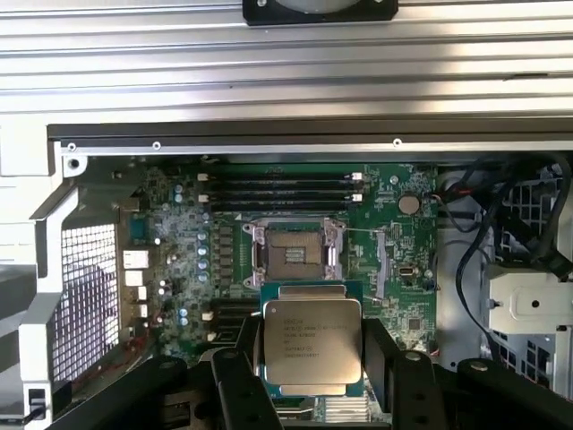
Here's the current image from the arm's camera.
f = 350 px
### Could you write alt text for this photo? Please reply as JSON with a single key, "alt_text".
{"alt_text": "A black gripper holds a processor above a green motherboard inside a metal computer case."}

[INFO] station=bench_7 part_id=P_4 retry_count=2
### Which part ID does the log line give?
P_4

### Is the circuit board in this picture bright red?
No, the circuit board is green.

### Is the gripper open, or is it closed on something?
Closed on a processor

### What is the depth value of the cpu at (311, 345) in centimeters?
approx. 13.7 centimeters

